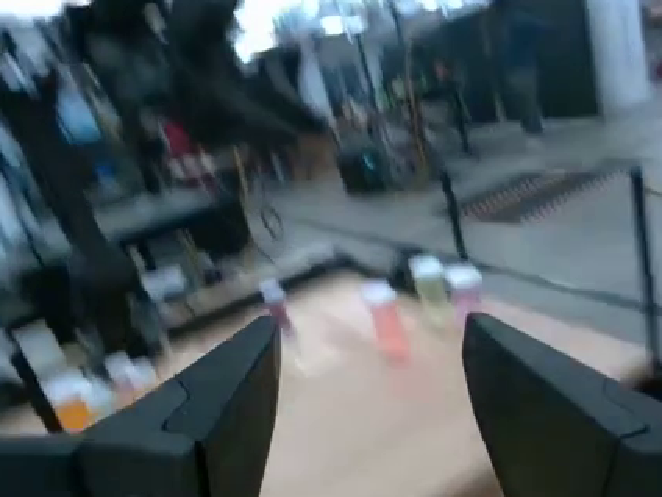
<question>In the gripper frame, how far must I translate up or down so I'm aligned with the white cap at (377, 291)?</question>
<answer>Down 134 mm</answer>
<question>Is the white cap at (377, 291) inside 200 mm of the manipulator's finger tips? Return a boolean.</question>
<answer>False</answer>
